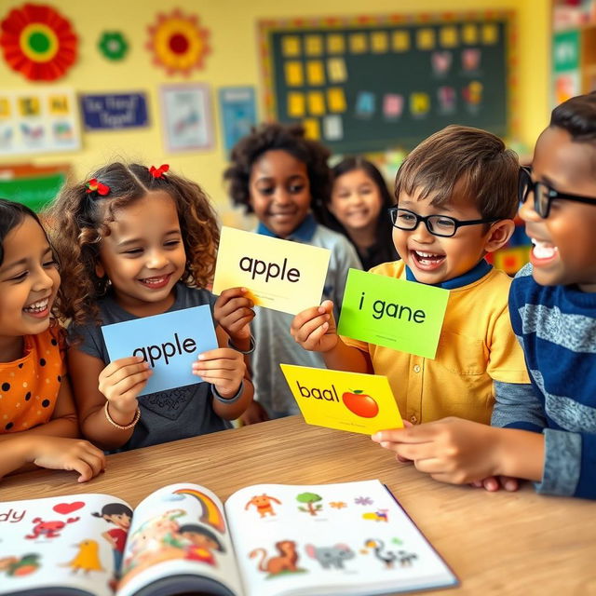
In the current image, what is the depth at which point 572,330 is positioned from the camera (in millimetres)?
940

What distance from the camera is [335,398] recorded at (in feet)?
3.33

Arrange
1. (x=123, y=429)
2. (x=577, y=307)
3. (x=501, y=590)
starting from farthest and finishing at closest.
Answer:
(x=123, y=429)
(x=577, y=307)
(x=501, y=590)

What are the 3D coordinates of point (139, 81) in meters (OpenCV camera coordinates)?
(-1.12, -1.53, 4.38)

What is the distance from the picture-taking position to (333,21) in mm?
4766

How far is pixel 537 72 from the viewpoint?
5062 millimetres

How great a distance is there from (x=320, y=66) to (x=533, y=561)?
460 centimetres

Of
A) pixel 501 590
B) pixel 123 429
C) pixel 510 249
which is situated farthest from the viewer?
pixel 510 249

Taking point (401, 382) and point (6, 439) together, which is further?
point (401, 382)

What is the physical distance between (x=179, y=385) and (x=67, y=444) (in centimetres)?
21

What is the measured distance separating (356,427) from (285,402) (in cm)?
85

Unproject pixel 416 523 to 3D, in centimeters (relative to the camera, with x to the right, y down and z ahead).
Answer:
(16, 31, 84)

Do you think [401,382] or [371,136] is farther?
[371,136]

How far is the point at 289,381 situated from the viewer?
1045 mm

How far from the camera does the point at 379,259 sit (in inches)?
92.4

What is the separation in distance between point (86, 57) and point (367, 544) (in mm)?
4274

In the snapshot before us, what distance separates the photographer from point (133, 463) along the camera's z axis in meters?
1.07

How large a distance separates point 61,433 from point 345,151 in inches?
166

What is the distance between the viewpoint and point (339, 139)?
499cm

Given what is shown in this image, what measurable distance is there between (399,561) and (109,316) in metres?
0.84

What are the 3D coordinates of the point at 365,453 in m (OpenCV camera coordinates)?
(0.11, 0.26, 1.06)

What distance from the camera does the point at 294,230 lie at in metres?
2.08

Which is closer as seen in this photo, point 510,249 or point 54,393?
point 54,393
